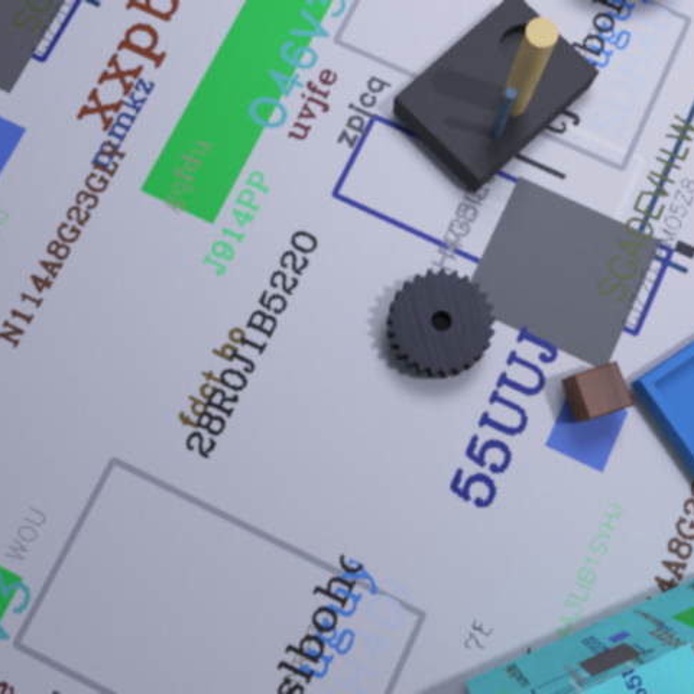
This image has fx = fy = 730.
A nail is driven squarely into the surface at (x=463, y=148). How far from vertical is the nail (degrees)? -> about 0°
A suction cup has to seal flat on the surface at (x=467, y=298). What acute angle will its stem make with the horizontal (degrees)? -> about 90°
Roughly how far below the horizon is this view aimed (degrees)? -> about 81°
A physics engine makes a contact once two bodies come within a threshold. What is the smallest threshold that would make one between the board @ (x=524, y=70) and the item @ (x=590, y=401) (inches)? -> about 4in
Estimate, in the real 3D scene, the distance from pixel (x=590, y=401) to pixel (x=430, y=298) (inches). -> about 3in
